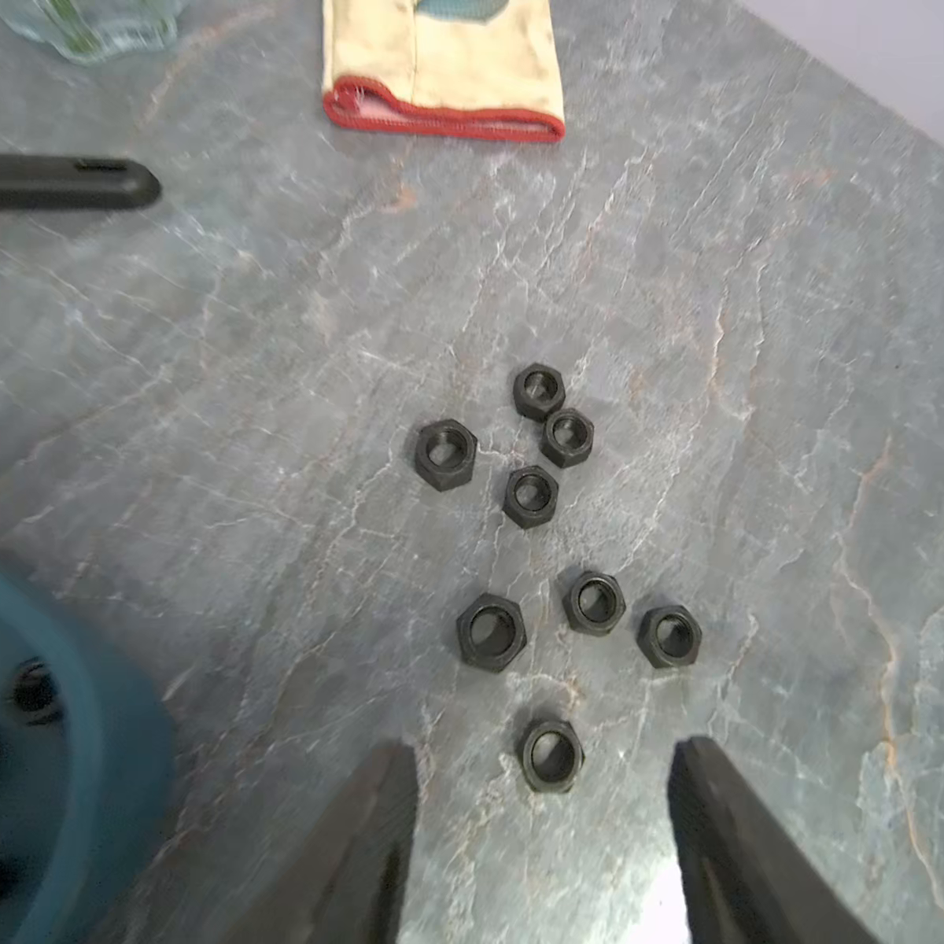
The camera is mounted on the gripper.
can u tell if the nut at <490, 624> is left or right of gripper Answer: Should be left.
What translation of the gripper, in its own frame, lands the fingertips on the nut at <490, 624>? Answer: It's 17 mm left, 51 mm down and 89 mm forward in the gripper's frame.
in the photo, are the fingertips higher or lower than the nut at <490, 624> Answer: The fingertips are lower in the photo.
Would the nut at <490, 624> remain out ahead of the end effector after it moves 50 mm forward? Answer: yes
